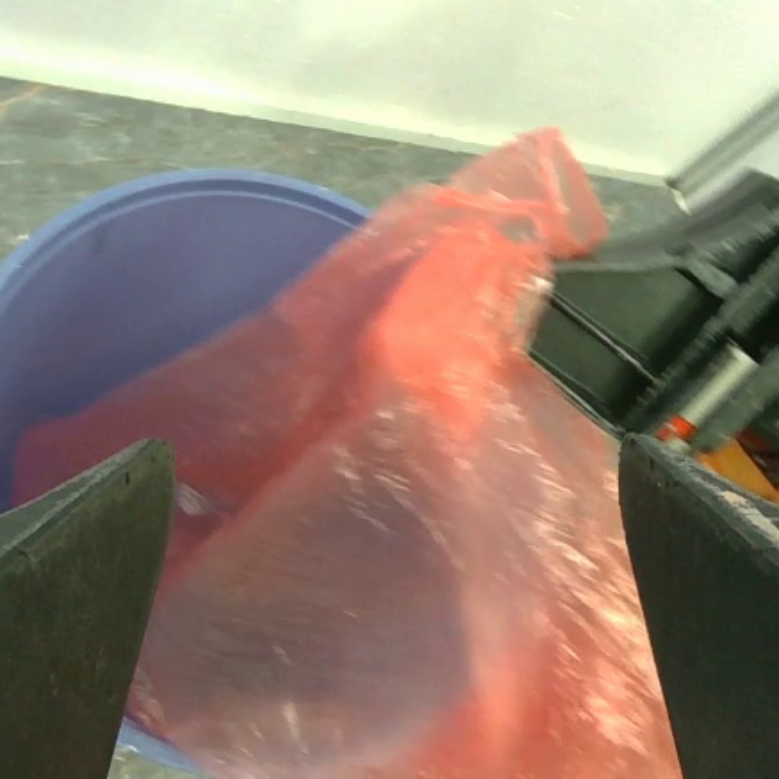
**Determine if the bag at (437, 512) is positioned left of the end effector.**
no

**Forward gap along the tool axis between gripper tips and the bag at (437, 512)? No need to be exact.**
0.02 m

